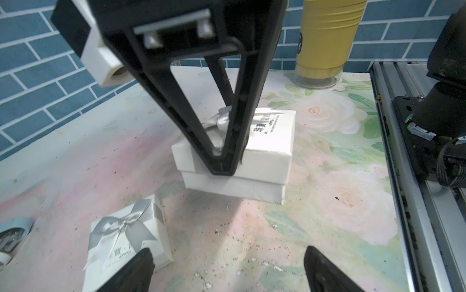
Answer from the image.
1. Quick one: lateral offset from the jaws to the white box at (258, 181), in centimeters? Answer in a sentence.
Compared with the fingertips, the white box at (258, 181) sits off to the side by 2.1 centimeters to the right.
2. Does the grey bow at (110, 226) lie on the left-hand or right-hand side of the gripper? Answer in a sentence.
To grasp the grey bow at (110, 226), the jaws have to slide left.
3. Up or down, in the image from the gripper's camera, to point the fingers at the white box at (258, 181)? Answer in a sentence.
The gripper, to aim squarely at the white box at (258, 181), must move in the image up.
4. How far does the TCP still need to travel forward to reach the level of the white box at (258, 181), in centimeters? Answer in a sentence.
The forward offset of the white box at (258, 181) from the gripper's fingertips along the tool axis is 3.0 centimeters.
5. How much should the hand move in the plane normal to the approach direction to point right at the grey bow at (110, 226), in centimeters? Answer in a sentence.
Move the gripper 12.1 centimeters to the left and 4.9 centimeters down.
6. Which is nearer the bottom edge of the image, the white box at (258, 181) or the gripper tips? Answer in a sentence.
The gripper tips are closer to the bottom edge than the white box at (258, 181).
